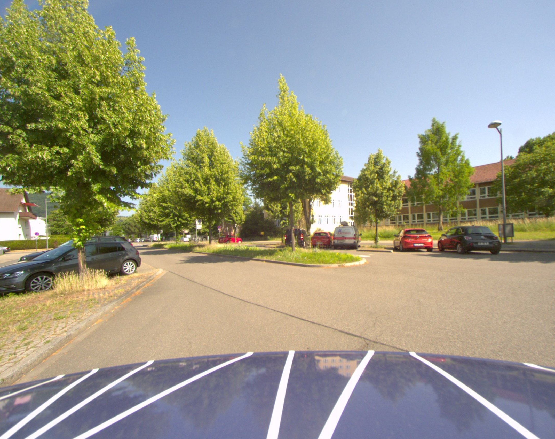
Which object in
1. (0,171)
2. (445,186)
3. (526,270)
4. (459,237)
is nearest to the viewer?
(0,171)

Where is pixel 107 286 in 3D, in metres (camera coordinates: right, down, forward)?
(-5.16, 2.06, 7.41)

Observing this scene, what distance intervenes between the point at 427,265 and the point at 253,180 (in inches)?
322

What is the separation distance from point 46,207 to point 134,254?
4776 mm

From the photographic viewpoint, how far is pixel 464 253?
1091cm

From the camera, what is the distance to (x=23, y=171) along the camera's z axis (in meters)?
5.62

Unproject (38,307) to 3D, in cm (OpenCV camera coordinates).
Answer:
(-566, 211, 586)

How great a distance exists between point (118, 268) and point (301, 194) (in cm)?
810

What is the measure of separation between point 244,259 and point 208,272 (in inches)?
113

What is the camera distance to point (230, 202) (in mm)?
18907

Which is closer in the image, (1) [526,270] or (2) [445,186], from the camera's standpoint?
(1) [526,270]

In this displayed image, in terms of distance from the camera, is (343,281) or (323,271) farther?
(323,271)

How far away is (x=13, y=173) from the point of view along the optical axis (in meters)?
5.58

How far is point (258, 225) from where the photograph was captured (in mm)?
46157

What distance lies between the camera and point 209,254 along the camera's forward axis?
55.9 ft

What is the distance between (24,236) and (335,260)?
6277cm

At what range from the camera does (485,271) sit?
6963 mm

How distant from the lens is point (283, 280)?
24.2ft

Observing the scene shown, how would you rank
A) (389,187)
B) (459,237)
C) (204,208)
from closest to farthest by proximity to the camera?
(459,237) → (389,187) → (204,208)

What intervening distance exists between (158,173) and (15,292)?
5.13 metres

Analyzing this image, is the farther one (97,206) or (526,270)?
(526,270)

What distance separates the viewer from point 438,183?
2726cm

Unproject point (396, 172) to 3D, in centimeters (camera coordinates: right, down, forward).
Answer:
(817, -317, 1579)
